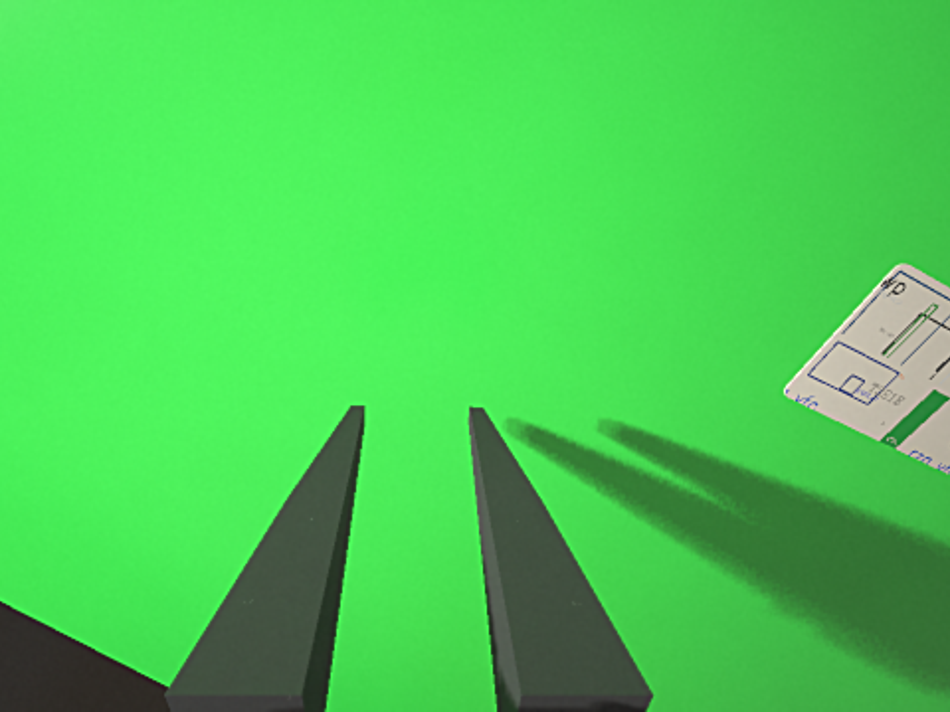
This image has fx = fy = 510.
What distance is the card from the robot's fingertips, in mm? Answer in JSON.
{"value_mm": 180}
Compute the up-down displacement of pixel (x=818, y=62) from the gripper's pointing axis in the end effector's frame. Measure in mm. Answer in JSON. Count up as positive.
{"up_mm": 89}
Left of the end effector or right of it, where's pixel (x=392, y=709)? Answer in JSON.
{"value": "left"}
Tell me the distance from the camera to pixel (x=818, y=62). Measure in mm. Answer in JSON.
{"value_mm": 137}
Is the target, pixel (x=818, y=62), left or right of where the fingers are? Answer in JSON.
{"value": "right"}
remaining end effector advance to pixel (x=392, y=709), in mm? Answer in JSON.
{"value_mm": 23}
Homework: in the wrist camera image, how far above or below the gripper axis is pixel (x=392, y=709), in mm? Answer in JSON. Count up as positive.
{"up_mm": -209}
